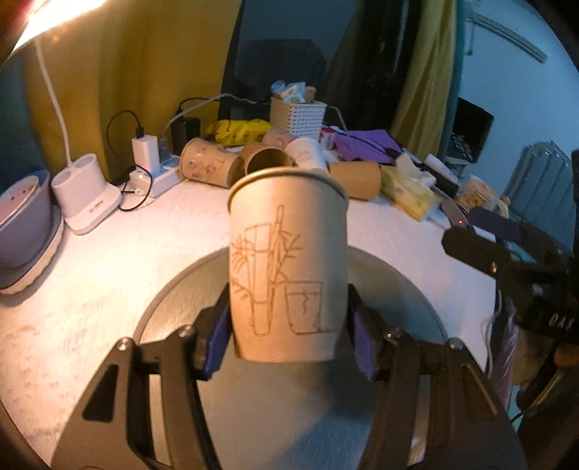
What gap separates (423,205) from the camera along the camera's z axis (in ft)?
1.05

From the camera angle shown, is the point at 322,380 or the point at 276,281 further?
the point at 322,380

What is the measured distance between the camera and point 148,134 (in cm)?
29.8

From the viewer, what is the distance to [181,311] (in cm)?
17.3

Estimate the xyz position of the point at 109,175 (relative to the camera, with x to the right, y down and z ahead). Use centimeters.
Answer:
(-30.4, -10.0, 27.9)

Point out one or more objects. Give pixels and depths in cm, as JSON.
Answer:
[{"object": "tan paper cup", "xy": [288, 268], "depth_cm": 8.5}, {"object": "grey round mat", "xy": [181, 297], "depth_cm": 18.4}]

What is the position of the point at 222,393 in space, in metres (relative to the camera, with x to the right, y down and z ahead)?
(-0.048, 0.119, 0.128)

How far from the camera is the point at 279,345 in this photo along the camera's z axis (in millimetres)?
75

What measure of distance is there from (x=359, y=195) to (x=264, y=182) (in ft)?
0.90

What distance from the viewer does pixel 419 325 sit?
19.0 cm

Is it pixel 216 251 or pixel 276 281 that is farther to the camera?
pixel 216 251

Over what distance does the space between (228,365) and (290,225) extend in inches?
5.08

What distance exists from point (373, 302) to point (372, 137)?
1.584 ft

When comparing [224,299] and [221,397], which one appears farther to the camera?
[221,397]

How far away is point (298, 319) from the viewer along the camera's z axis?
0.08 meters

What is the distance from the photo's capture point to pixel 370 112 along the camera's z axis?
91.6 centimetres

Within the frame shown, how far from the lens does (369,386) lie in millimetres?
143

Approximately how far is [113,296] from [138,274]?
0.04m
